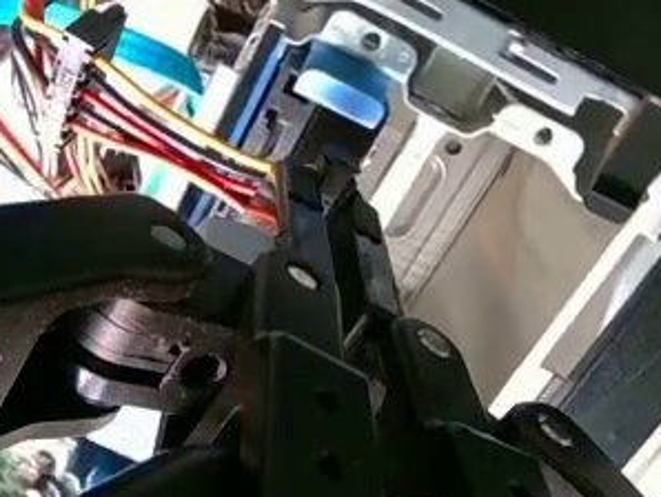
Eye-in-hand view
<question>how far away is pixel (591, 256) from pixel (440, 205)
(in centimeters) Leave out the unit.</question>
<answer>16.7</answer>
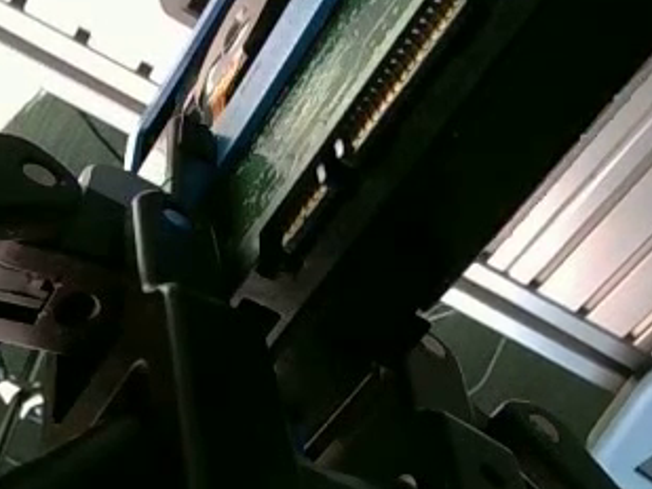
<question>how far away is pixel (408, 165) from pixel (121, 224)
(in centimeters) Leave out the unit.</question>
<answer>4.1</answer>
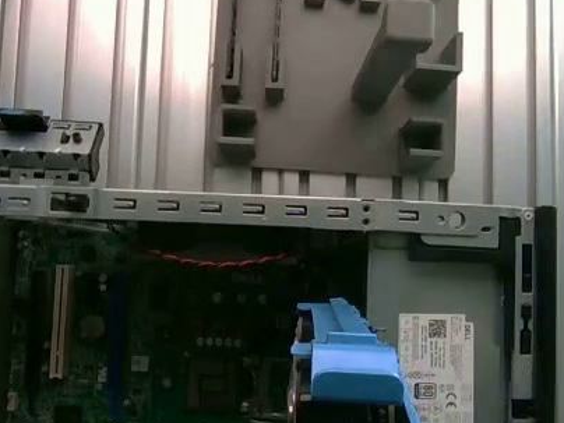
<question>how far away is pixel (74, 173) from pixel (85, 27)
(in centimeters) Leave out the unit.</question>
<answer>20.0</answer>
